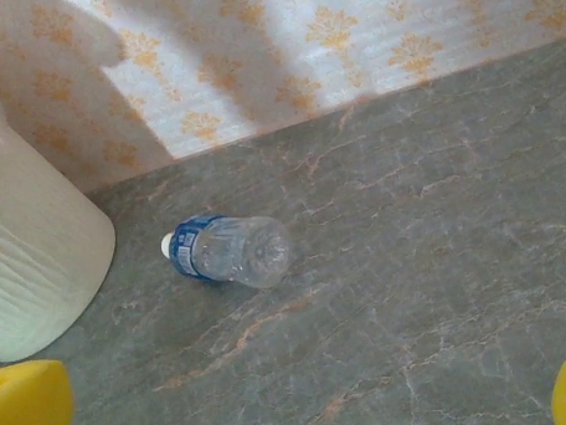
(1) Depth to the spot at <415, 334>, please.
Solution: 37.1 cm
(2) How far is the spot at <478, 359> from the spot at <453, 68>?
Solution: 32.3 cm
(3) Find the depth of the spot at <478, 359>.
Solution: 33.7 cm
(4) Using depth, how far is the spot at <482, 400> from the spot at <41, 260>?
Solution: 46.0 cm
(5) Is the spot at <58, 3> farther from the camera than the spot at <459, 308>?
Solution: yes
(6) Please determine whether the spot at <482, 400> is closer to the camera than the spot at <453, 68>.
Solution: yes
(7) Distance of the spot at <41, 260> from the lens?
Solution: 54.2 cm
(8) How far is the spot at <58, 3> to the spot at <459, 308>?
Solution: 50.3 cm
